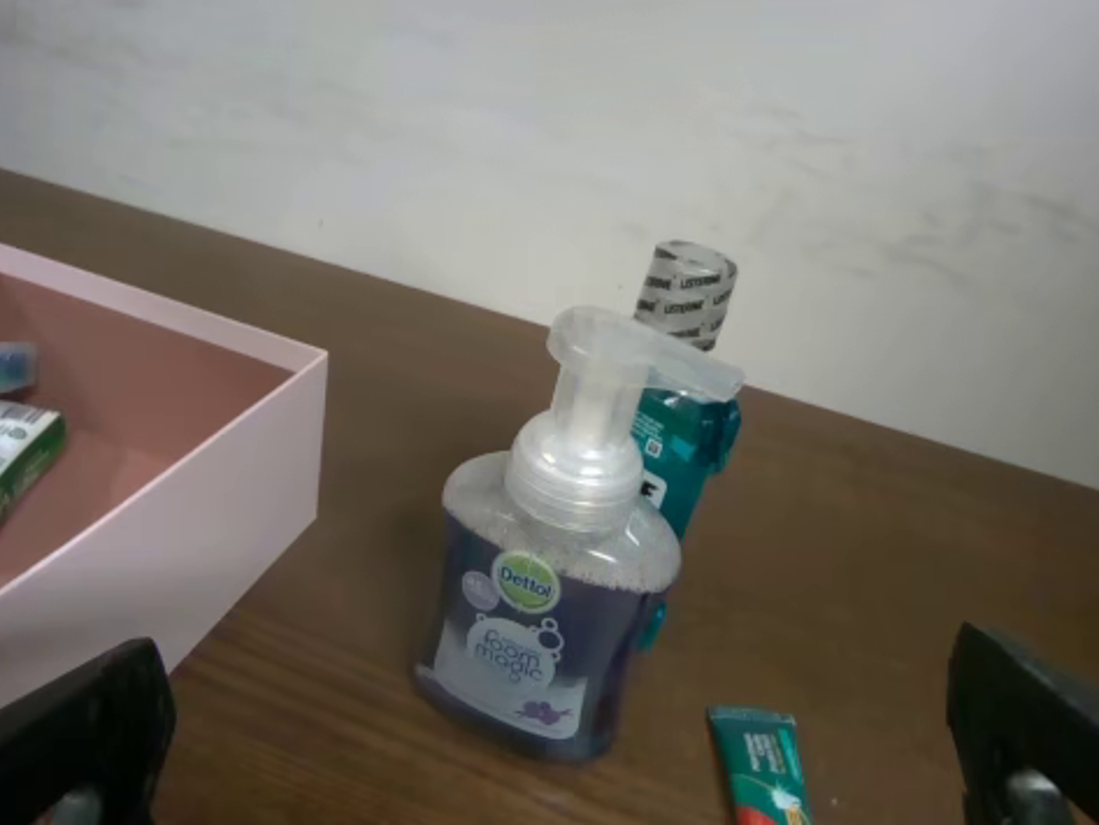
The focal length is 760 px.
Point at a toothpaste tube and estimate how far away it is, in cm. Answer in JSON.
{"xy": [751, 733], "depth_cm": 29.7}
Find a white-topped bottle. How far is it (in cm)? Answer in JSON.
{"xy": [565, 556], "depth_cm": 23.1}
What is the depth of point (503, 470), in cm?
25.3
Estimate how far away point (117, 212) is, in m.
0.663
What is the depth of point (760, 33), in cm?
51.3
